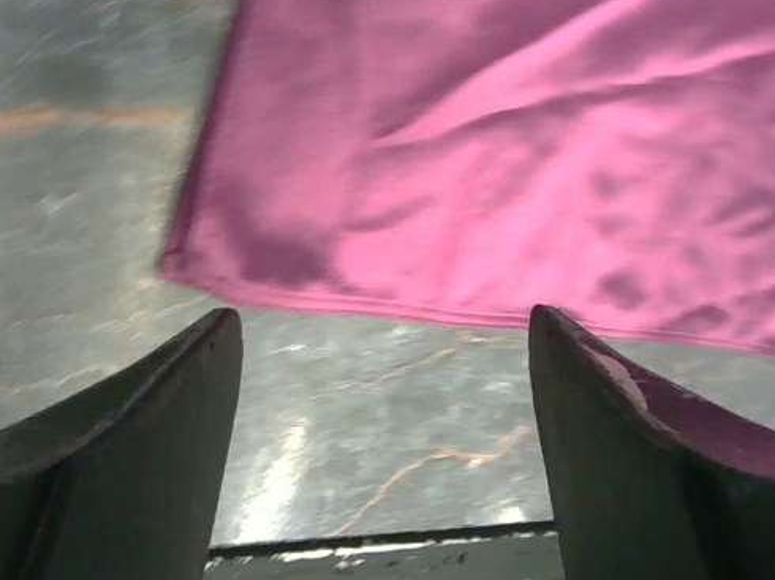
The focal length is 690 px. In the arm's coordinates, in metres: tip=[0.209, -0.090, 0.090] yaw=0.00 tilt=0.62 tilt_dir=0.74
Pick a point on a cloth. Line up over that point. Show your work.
Cloth: pixel (619, 81)
Spot straight below the gripper: (258, 186)
Offset right in the image: about 0.147 m
Offset up in the image: about 0.015 m
Image right, in the arm's axes = (cos(yaw), sin(yaw)) = (cos(0.00), sin(0.00)) = (1.000, 0.000)
Image up, in the arm's axes = (-sin(yaw), cos(yaw)) = (0.000, 1.000)
Move = offset right * image right + offset up * image up = 0.147 * (1.000, 0.000) + 0.015 * (0.000, 1.000) = (0.147, 0.015) m
New position = tip + move = (0.209, -0.090) + (0.147, 0.015) = (0.356, -0.075) m
Distance to move = sqrt(0.147^2 + 0.015^2) = 0.148 m
Lined up already (within 0.02 m)? 0.148 >= 0.02, so no
